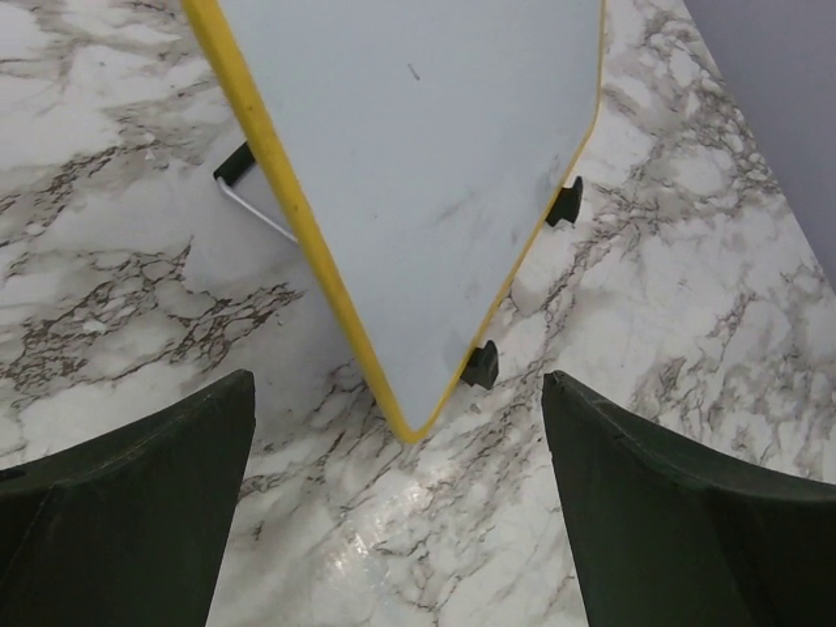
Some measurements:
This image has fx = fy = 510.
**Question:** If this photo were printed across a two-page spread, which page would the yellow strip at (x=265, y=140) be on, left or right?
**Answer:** left

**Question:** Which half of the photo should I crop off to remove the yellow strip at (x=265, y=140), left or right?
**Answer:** left

